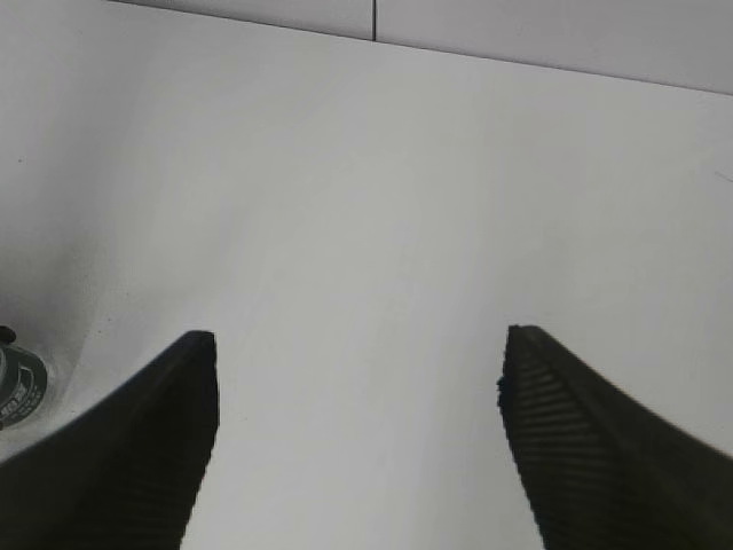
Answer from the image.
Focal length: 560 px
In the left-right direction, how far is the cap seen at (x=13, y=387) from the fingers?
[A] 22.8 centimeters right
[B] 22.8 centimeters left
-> [B] 22.8 centimeters left
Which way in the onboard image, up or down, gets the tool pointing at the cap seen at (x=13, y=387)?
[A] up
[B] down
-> [B] down
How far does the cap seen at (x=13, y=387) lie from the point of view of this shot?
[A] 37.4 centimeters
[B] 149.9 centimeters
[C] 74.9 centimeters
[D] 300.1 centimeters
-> [A] 37.4 centimeters
